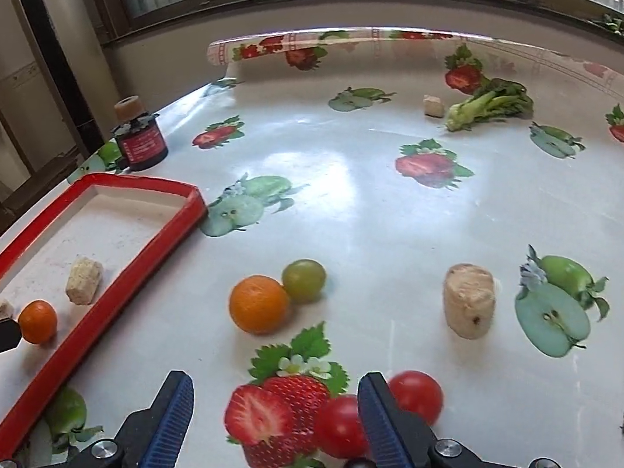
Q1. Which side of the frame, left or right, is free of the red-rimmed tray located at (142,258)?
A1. right

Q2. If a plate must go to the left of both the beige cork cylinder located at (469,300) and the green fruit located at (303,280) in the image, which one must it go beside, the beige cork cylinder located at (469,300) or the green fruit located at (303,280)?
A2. the green fruit

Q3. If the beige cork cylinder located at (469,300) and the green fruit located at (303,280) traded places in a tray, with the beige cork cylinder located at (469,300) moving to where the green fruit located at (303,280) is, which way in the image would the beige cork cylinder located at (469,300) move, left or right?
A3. left

